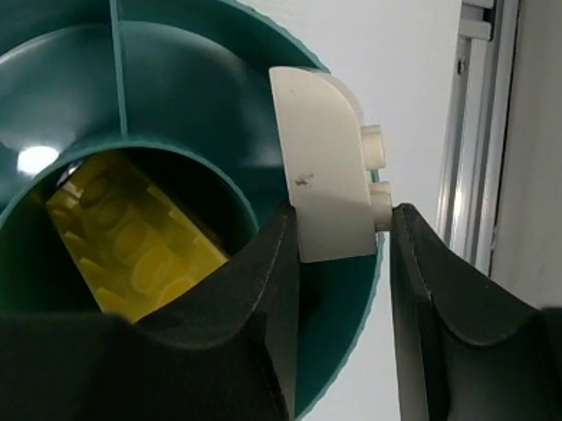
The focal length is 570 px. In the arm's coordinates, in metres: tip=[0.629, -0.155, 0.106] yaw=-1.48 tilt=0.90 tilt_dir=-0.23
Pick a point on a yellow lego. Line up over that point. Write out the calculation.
Yellow lego: pixel (140, 253)
Spot straight below the gripper: (346, 212)
Gap right in the picture ≈ -0.051 m
Gap up in the picture ≈ -0.011 m
Picture right, in the arm's axes = (cos(yaw), sin(yaw)) = (cos(-1.48), sin(-1.48)) = (0.091, -0.996)
Picture up, in the arm's axes = (-sin(yaw), cos(yaw)) = (0.996, 0.091)
Move = gap right × picture right + gap up × picture up = -0.051 × (0.091, -0.996) + (-0.011) × (0.996, 0.091) = (-0.016, 0.050) m
Goal = tip + move = (0.629, -0.155) + (-0.016, 0.050) = (0.613, -0.105) m
Distance to move = √((-0.016)² + 0.050²) = 0.052 m
Lined up already (within 0.02 m)? 0.052 ≥ 0.02, so no
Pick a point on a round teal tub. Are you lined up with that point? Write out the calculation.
Round teal tub: pixel (51, 72)
Spot straight below the gripper: (346, 212)
Gap right in the picture ≈ -0.079 m
Gap up in the picture ≈ 0.043 m
Picture right, in the arm's axes = (cos(yaw), sin(yaw)) = (cos(-1.48), sin(-1.48)) = (0.091, -0.996)
Picture up, in the arm's axes = (-sin(yaw), cos(yaw)) = (0.996, 0.091)
Move = gap right × picture right + gap up × picture up = -0.079 × (0.091, -0.996) + 0.043 × (0.996, 0.091) = (0.036, 0.083) m
Goal = tip + move = (0.629, -0.155) + (0.036, 0.083) = (0.665, -0.072) m
Distance to move = √(0.036² + 0.083²) = 0.090 m
Lined up (within 0.02 m)? 0.090 ≥ 0.02, so no
